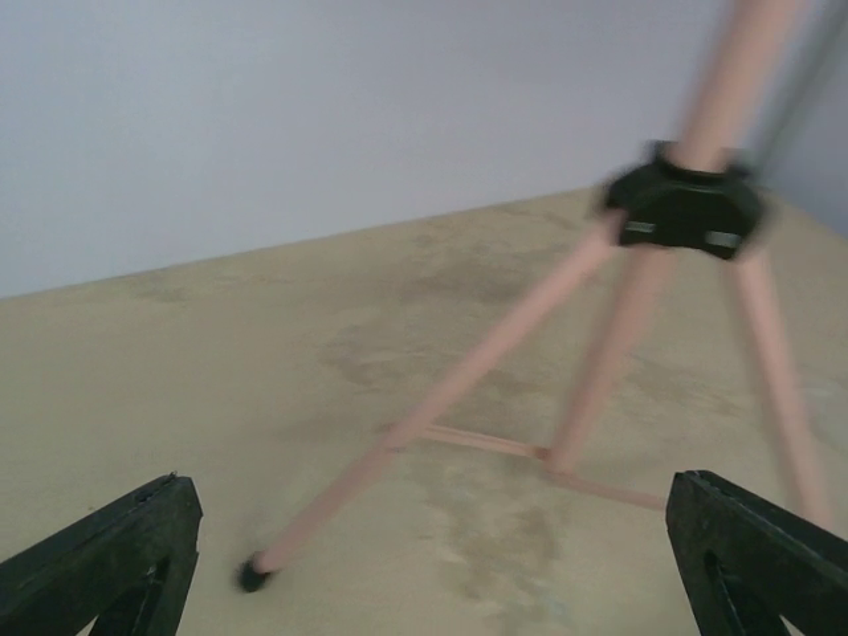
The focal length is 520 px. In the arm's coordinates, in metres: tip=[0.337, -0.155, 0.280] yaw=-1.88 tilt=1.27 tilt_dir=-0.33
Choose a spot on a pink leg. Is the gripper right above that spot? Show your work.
Pink leg: pixel (749, 274)
Going straight down, the gripper lands: below the picture
Offset right in the picture ~ 0.125 m
Offset up in the picture ~ 0.111 m
Picture right, in the arm's axes = (cos(yaw), sin(yaw)) = (cos(-1.88), sin(-1.88)) = (-0.304, -0.953)
Picture up, in the arm's axes = (-sin(yaw), cos(yaw)) = (0.953, -0.304)
Move = offset right * picture right + offset up * picture up = 0.125 * (-0.304, -0.953) + 0.111 * (0.953, -0.304) = (0.068, -0.153) m
Goal = tip + move = (0.337, -0.155) + (0.068, -0.153) = (0.405, -0.308) m
Length of the move = sqrt(0.068**2 + (-0.153)**2) = 0.167 m
Lined up (within 0.02 m)? 0.167 >= 0.02, so no
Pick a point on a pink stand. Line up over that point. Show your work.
Pink stand: pixel (761, 23)
Going straight down, the gripper lands: below the picture
Offset right in the picture ~ 0.099 m
Offset up in the picture ~ 0.130 m
Picture right, in the arm's axes = (cos(yaw), sin(yaw)) = (cos(-1.88), sin(-1.88)) = (-0.304, -0.953)
Picture up, in the arm's axes = (-sin(yaw), cos(yaw)) = (0.953, -0.304)
Move = offset right * picture right + offset up * picture up = 0.099 * (-0.304, -0.953) + 0.130 * (0.953, -0.304) = (0.094, -0.134) m
Goal = tip + move = (0.337, -0.155) + (0.094, -0.134) = (0.431, -0.289) m
Length of the move = sqrt(0.094**2 + (-0.134)**2) = 0.164 m
Already lined up (within 0.02 m)? 0.164 >= 0.02, so no
